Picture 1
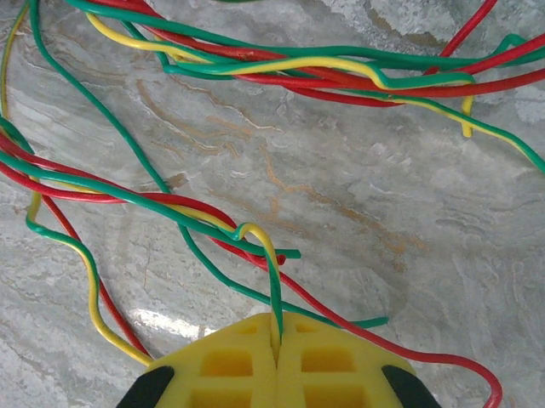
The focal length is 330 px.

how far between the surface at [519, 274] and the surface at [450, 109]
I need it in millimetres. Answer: Approx. 65 mm.
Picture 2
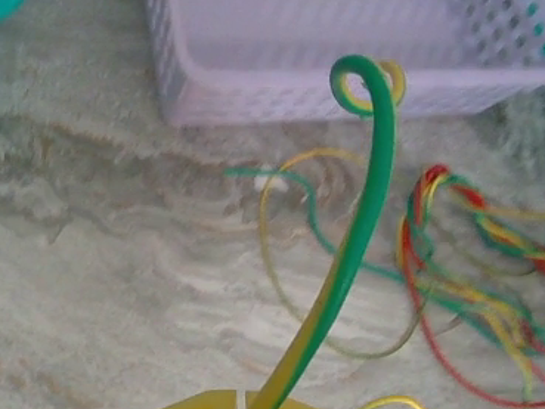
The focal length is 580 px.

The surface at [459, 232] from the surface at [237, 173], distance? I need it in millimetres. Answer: Approx. 159 mm.
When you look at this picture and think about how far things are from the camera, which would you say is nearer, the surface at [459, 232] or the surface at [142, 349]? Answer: The surface at [142, 349].
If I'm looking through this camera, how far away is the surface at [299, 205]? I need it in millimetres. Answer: Approx. 362 mm.
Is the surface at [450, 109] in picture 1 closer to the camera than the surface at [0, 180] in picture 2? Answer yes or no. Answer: Yes.
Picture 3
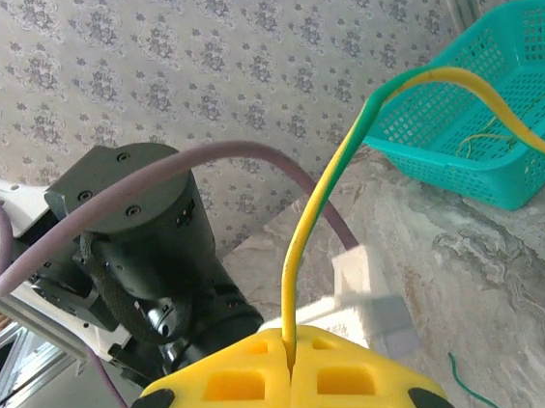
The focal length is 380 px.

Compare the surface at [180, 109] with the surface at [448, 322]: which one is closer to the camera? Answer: The surface at [448, 322].
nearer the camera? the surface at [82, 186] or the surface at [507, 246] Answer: The surface at [82, 186].
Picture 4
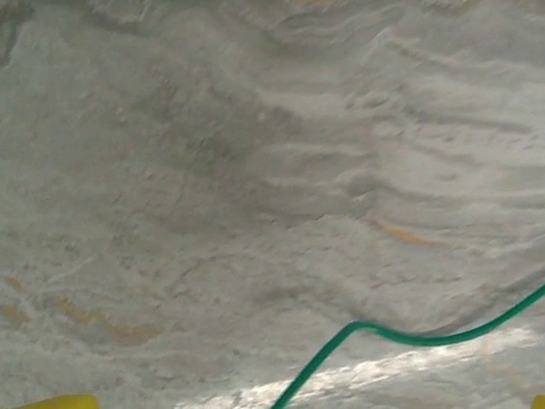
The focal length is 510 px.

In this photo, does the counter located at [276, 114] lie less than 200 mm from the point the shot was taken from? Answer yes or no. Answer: Yes.
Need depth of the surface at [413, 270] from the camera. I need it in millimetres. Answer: Approx. 166 mm.
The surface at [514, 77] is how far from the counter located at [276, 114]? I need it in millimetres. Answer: Approx. 78 mm.
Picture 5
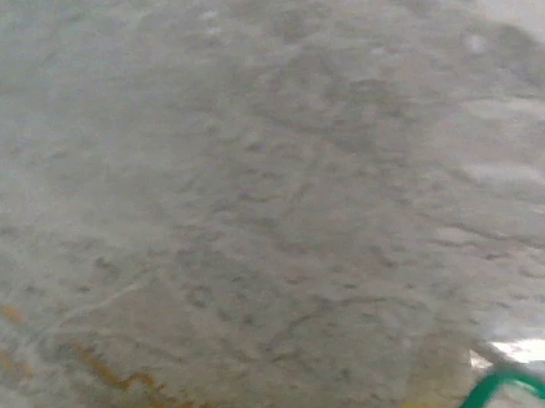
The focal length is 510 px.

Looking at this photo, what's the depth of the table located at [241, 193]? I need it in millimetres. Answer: Approx. 83 mm.
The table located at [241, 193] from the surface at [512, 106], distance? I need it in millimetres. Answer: Approx. 45 mm.
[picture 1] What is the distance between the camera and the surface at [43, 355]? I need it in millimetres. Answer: Approx. 166 mm.
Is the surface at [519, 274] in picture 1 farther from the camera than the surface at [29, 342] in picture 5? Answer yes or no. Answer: Yes.
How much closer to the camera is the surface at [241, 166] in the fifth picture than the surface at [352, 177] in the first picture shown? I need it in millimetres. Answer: 50 mm.
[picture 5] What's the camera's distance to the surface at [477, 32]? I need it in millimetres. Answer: Approx. 80 mm.
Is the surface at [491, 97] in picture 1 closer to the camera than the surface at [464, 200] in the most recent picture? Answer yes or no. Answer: No.
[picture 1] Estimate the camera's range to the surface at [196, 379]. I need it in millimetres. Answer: Approx. 61 mm.
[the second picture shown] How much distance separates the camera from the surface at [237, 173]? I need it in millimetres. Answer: Approx. 353 mm.
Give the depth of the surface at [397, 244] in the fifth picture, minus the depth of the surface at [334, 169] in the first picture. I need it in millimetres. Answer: -49 mm.
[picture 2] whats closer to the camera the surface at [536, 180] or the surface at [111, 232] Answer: The surface at [111, 232].
